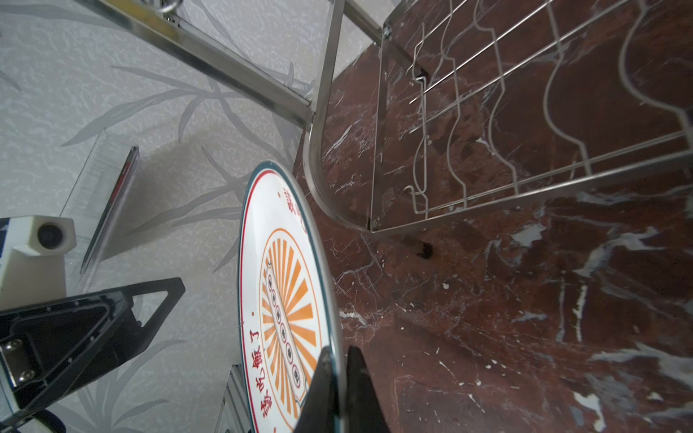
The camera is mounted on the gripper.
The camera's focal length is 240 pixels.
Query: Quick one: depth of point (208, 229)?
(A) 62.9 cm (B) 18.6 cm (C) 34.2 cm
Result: A
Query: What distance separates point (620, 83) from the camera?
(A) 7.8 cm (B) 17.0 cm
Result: B
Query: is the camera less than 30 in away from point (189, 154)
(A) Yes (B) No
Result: A
